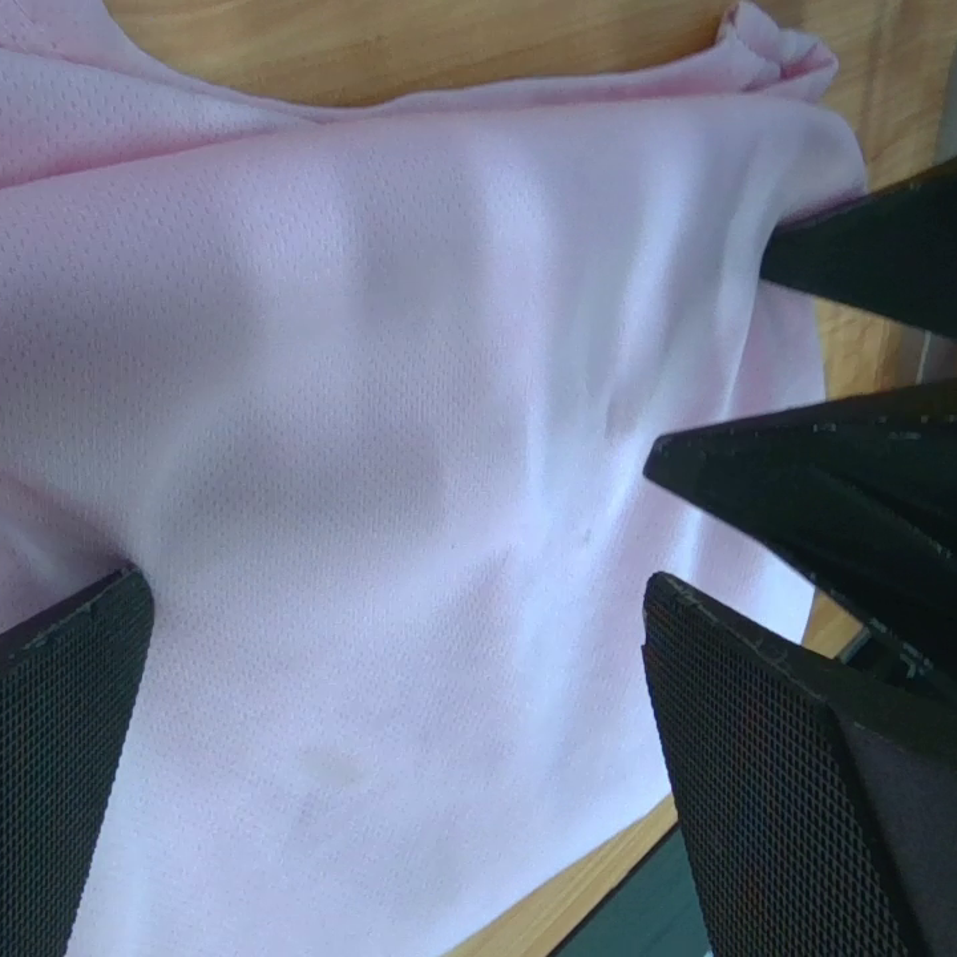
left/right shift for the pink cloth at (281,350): Left: 0.019 m.
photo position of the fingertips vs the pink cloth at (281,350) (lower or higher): Lower.
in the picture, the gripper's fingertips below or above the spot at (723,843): Above.
